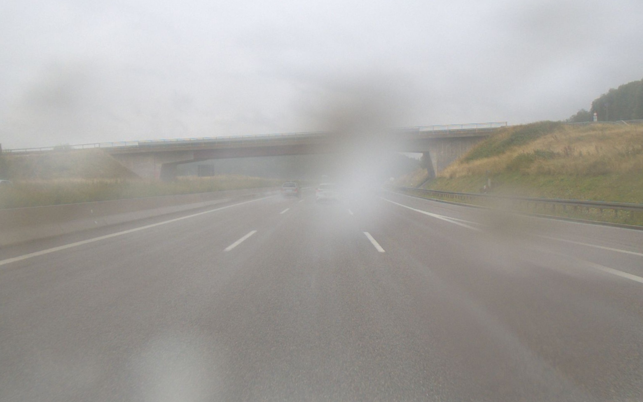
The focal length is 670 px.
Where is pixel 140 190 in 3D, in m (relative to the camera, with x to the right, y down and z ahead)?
(-7.59, -0.41, 28.06)

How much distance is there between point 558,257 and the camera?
14279 mm

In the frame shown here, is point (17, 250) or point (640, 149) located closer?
point (17, 250)

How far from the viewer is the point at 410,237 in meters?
19.2

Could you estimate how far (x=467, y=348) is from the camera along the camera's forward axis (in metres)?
6.26

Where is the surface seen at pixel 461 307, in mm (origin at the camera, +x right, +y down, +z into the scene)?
(1730, 1254, 8242)

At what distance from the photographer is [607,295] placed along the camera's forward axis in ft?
30.5

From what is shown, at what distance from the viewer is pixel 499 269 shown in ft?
39.1

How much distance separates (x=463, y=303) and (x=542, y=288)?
190 centimetres

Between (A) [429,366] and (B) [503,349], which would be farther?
(B) [503,349]

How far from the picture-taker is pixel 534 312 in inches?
316

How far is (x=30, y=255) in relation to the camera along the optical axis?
536 inches

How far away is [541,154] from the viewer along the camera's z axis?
57191 millimetres

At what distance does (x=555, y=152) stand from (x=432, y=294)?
2091 inches

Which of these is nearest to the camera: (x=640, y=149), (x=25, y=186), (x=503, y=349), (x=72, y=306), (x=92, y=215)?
(x=503, y=349)

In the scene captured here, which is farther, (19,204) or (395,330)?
(19,204)

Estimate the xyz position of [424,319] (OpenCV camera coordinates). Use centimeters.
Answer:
(116, 127, 752)

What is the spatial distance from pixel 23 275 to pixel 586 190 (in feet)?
112

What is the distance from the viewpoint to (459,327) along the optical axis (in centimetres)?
709

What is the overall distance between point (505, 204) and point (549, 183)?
16.8 feet

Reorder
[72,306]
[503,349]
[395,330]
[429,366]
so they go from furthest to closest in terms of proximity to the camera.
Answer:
1. [72,306]
2. [395,330]
3. [503,349]
4. [429,366]

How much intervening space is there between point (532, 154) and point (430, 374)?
182ft

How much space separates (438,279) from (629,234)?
41.9ft
